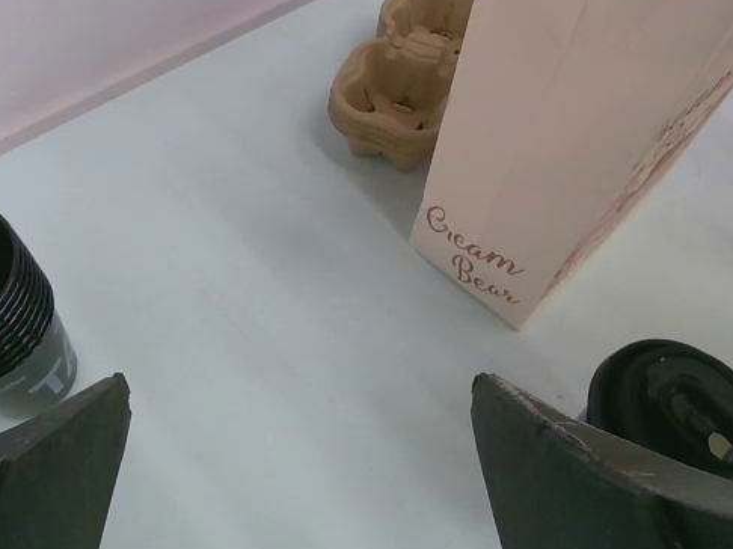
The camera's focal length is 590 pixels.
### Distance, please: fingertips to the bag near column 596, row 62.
22.6 centimetres

